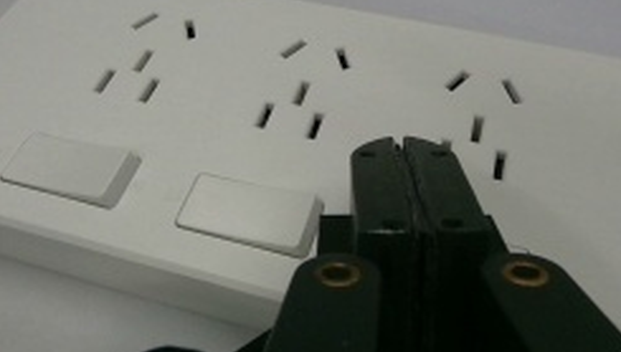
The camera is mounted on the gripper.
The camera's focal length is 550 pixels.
So how much further back is point column 584, row 46 than point column 160, row 343, then (centimeters)? Digits only.
4.1
Depth to point column 378, row 150, please. Report lengths in centimeters. Digits only.
10.4
What's the camera depth reading for point column 64, row 343 (centimeters)? Digits only.
13.2
How much depth separates point column 49, row 181 from point column 150, row 18 (centimeters)? Digits only.
2.8
I'm checking: point column 376, row 102 further than 22 centimetres from the camera? Answer yes or no.
No.
Estimate the distance that separates point column 376, row 102 and point column 160, row 343. Report lengths in centimeters. Digits only.
7.5
